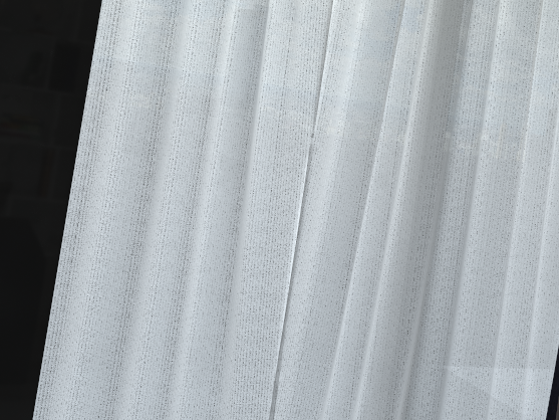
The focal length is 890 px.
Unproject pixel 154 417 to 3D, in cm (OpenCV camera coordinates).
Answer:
(-32, 52, 241)

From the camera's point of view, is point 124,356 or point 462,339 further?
point 462,339

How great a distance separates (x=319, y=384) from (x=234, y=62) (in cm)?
91

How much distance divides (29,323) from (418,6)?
6.00 feet

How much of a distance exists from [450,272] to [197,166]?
84cm

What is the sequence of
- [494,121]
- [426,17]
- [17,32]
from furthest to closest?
[494,121]
[426,17]
[17,32]

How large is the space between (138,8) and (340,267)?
894 millimetres

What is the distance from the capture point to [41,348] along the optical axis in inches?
37.8

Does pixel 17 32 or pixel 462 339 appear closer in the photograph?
pixel 17 32

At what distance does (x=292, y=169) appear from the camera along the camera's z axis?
245 centimetres

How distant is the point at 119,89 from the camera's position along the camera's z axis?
90.3 inches

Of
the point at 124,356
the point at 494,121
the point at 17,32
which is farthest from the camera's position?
the point at 494,121

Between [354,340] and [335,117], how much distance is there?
2.08 ft

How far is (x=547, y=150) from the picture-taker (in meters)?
2.72

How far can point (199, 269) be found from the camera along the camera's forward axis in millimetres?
2431

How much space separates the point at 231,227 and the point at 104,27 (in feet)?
2.00

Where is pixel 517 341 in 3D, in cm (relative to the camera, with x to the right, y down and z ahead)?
(73, 40, 278)

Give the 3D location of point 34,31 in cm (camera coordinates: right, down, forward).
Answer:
(-25, -18, 91)

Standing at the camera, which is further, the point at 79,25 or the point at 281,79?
the point at 281,79

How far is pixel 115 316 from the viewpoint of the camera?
2.32 metres

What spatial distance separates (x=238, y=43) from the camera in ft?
7.75

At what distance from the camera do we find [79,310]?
7.65 feet

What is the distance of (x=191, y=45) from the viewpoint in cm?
234
